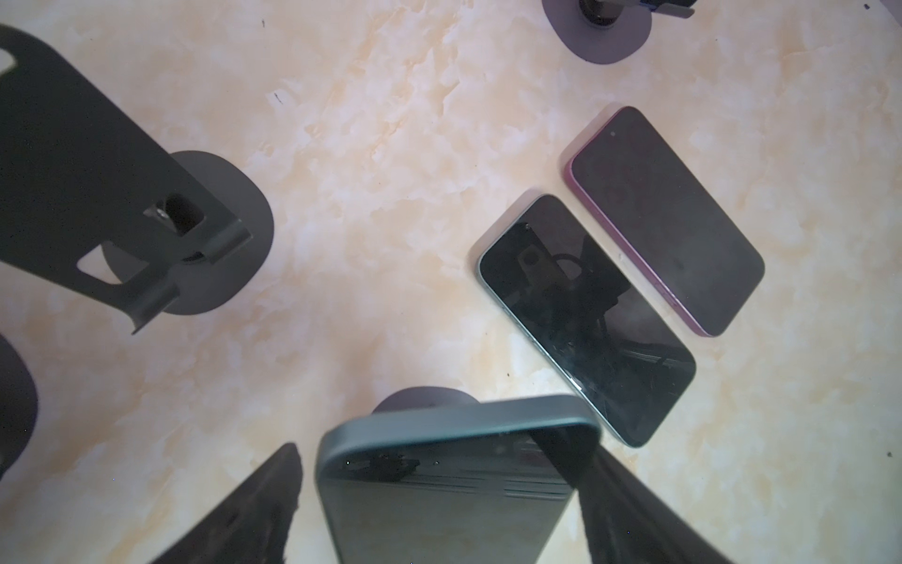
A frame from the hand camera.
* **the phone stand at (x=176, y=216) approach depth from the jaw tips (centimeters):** 6.4
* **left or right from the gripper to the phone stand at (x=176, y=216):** left
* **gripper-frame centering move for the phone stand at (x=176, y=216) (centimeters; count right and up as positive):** (-10.4, 5.3)
